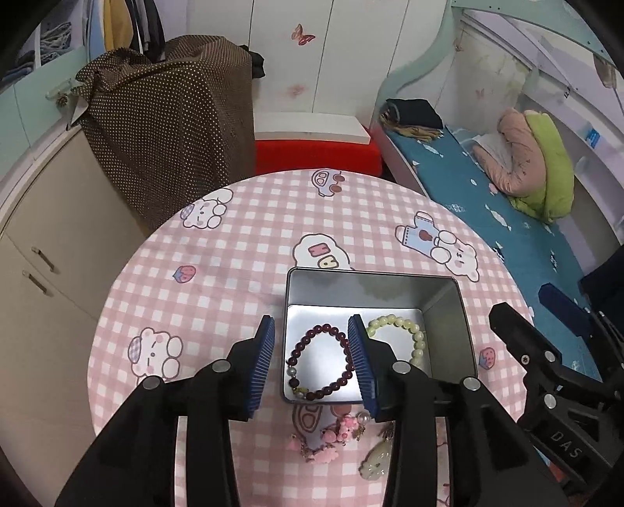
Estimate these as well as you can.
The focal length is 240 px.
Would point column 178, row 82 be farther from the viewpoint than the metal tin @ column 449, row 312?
yep

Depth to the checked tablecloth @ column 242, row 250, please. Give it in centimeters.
around 26 centimeters

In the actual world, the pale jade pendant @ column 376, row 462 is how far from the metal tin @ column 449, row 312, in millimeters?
around 148 millimeters

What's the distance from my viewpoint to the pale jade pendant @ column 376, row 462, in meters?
around 0.15 meters

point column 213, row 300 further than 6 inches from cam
yep

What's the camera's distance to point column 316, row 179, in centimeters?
around 34 centimeters

